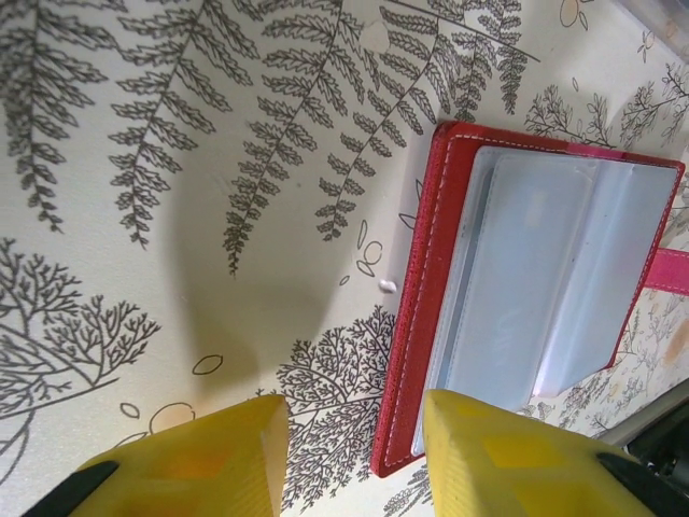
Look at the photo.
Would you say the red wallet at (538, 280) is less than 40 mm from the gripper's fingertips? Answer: No
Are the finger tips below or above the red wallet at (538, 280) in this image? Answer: Below
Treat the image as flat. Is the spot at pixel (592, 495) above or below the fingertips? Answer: Below
